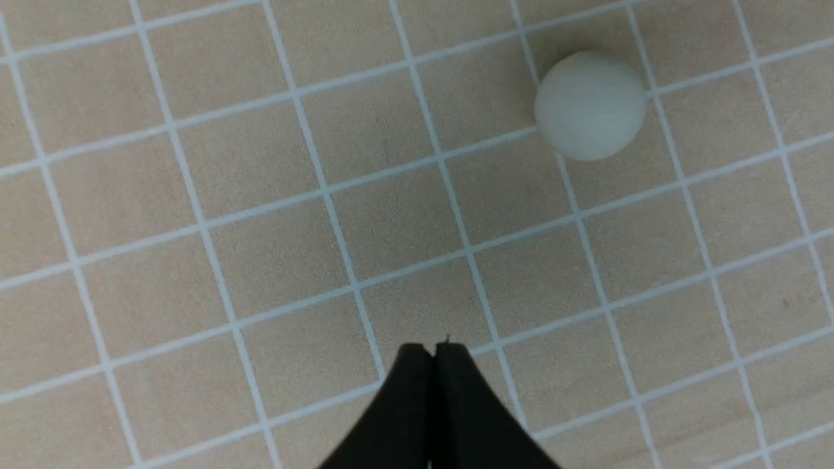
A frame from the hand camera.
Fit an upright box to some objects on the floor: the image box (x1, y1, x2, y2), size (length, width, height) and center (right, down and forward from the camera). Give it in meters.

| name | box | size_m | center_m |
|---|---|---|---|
| white ball | [534, 51, 647, 161] | [0.037, 0.036, 0.036] | [0.061, -0.046, 0.226] |

